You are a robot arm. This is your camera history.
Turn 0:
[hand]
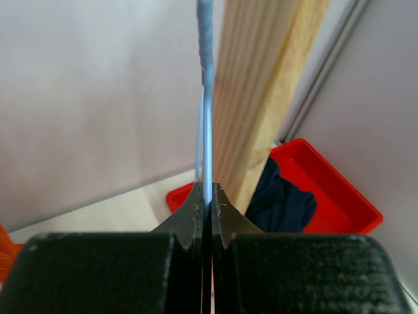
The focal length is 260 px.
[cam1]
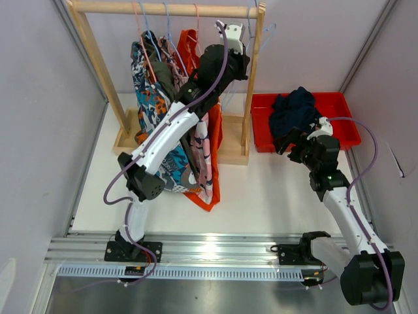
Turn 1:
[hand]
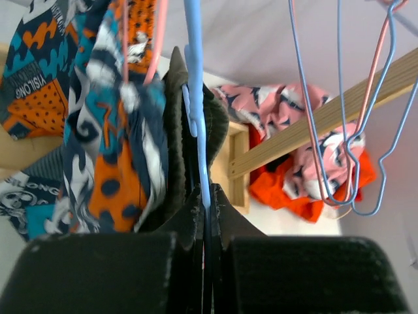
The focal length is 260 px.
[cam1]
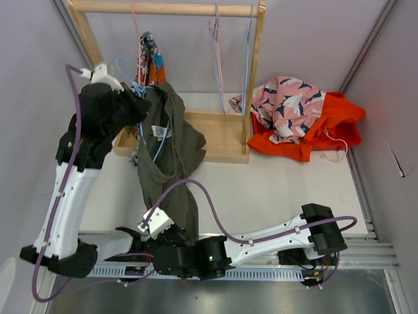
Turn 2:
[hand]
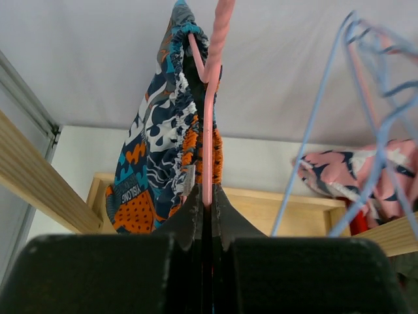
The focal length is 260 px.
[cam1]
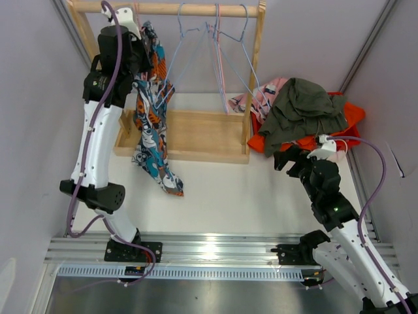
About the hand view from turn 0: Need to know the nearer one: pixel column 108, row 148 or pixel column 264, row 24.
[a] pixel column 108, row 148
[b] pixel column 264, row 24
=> b
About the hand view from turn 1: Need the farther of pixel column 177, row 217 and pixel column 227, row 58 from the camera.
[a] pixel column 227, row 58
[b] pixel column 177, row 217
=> a
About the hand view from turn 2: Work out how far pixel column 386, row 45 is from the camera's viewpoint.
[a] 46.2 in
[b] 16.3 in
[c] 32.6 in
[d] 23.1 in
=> b
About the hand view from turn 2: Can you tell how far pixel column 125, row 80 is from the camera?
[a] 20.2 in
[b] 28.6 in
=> a
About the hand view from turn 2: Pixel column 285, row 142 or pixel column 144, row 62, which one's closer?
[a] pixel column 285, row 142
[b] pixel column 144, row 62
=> b
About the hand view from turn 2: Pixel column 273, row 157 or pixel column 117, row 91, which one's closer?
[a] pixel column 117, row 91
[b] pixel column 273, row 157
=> a
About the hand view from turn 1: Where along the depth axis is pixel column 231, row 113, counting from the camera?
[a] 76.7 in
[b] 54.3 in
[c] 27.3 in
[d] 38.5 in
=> c
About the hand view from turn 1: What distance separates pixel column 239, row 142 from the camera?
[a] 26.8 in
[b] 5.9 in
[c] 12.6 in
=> a
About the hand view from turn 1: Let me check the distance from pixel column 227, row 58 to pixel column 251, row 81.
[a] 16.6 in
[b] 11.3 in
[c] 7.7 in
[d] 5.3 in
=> d
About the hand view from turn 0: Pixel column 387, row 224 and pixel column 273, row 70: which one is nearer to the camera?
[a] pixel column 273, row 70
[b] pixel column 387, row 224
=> a
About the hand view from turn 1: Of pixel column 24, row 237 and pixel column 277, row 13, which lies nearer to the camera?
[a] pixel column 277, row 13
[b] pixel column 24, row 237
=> b
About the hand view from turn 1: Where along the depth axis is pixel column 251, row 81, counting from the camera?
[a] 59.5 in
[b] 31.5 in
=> b
